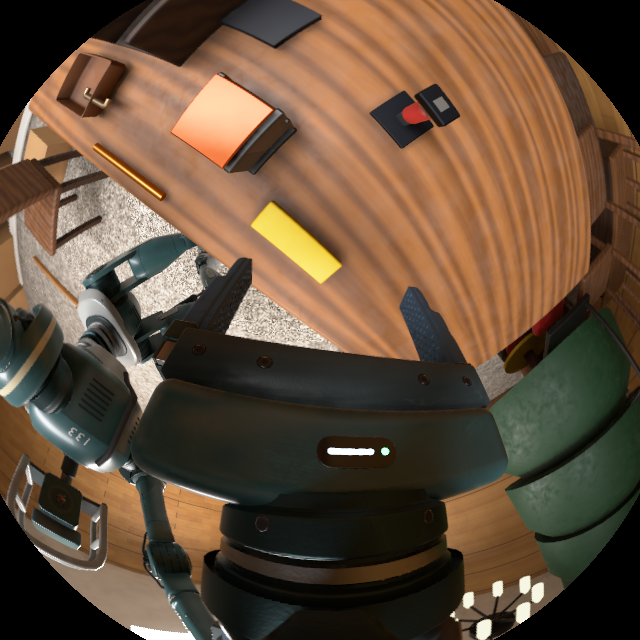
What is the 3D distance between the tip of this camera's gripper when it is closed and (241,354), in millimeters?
101

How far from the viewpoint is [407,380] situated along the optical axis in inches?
2.50

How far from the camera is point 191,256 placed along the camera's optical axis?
1.10 meters

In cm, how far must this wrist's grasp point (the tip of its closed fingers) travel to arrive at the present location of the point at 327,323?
29.1

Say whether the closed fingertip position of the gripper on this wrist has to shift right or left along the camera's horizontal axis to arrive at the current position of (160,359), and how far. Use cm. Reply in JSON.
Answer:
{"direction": "left", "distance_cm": 6.4}

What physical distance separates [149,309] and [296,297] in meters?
1.57

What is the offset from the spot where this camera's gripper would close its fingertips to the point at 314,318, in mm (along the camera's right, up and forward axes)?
(-18, -23, 280)

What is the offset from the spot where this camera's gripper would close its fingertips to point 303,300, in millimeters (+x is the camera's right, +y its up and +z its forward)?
(-38, 10, 252)

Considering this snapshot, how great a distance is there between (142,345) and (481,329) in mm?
1034

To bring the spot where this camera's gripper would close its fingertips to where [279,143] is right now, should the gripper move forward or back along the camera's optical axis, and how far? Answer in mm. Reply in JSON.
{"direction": "forward", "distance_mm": 74}

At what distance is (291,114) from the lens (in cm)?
20.2

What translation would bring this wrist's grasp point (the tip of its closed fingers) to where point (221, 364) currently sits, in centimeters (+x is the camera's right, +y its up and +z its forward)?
(-3.5, -3.8, -9.4)

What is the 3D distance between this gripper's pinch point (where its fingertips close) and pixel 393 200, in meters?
0.23

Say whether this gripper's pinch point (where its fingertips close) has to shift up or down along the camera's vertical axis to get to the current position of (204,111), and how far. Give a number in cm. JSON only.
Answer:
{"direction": "up", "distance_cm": 18.4}

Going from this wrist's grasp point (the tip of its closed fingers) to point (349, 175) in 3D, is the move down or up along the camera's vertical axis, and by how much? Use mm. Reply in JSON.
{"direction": "up", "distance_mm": 179}

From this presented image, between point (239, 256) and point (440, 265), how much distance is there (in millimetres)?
358

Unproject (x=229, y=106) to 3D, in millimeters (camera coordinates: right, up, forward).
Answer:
(-88, 208, 128)

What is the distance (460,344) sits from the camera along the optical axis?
499mm

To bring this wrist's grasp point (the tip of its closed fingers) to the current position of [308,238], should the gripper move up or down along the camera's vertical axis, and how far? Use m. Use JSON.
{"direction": "up", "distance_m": 0.095}

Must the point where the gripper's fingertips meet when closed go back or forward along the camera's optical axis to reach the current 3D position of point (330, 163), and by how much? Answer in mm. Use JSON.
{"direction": "forward", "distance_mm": 102}
